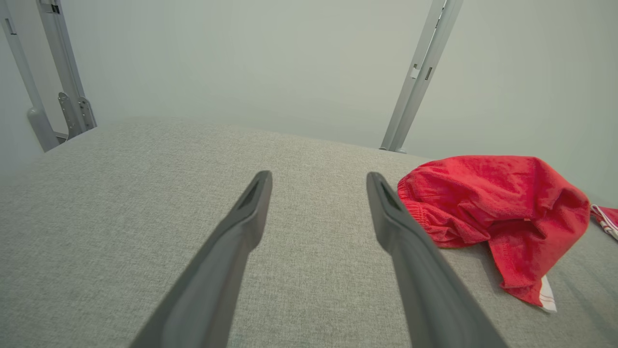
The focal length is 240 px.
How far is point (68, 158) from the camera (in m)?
0.29
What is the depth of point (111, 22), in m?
0.60
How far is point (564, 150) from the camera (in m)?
0.76
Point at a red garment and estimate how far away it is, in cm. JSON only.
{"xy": [498, 199], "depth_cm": 22.3}
